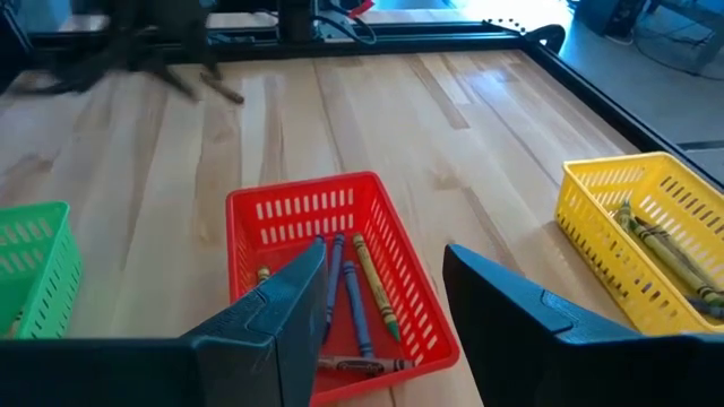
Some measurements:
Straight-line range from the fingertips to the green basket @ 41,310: 22.1 cm.
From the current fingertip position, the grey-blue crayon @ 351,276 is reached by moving 1.7 cm to the left, 9.1 cm down and 14.2 cm forward.
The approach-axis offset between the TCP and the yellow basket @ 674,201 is 20.0 cm.
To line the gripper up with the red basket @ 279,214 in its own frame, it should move 7.2 cm to the left and 5.1 cm down.
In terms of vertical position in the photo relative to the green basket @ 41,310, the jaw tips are further up.
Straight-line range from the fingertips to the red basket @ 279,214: 18.6 cm.
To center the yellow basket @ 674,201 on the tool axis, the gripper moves 26.1 cm to the right and 5.4 cm down.
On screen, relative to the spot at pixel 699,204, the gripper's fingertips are lower.
